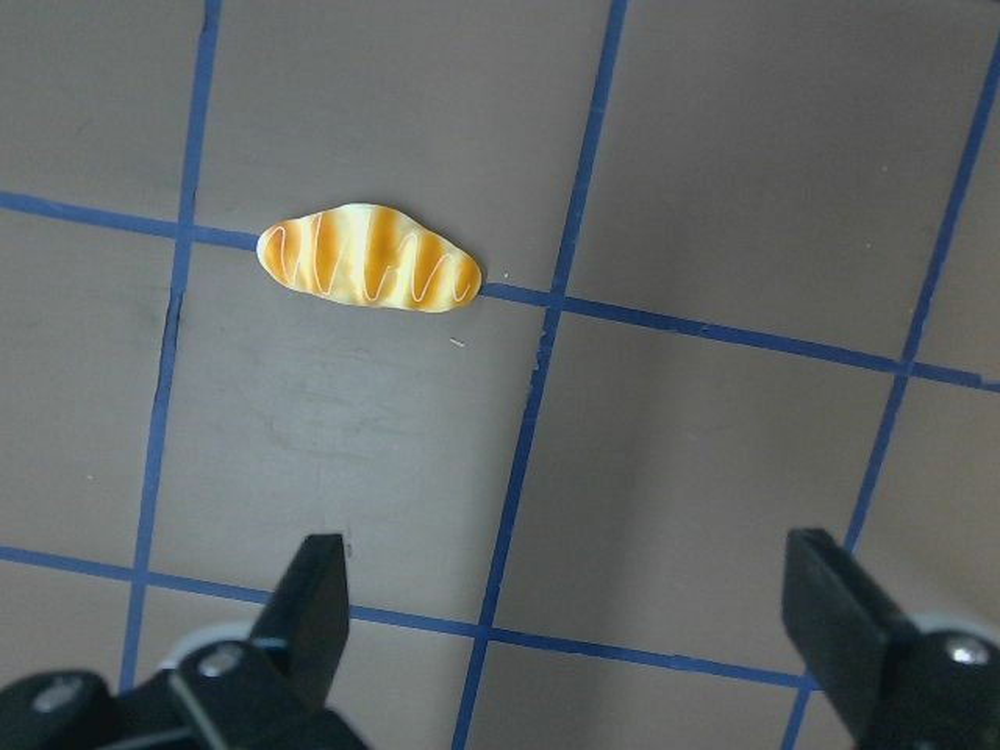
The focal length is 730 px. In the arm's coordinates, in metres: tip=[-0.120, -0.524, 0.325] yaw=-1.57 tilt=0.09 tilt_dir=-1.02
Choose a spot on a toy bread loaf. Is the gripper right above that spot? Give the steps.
Toy bread loaf: at (371, 260)
Going straight down, the gripper lands at: (503, 355)
Error right in the image ≈ -0.077 m
Error up in the image ≈ 0.063 m
Image right, in the arm's axes = (cos(yaw), sin(yaw)) = (cos(-1.57), sin(-1.57)) = (0.001, -1.000)
Image up, in the arm's axes = (-sin(yaw), cos(yaw)) = (1.000, 0.001)
Move = error right × image right + error up × image up = -0.077 × (0.001, -1.000) + 0.063 × (1.000, 0.001) = (0.063, 0.077) m
New position = tip + move = (-0.120, -0.524) + (0.063, 0.077) = (-0.057, -0.447) m
Distance to move = √(0.063² + 0.077²) = 0.099 m
Lined up (within 0.02 m)? 0.099 ≥ 0.02, so no
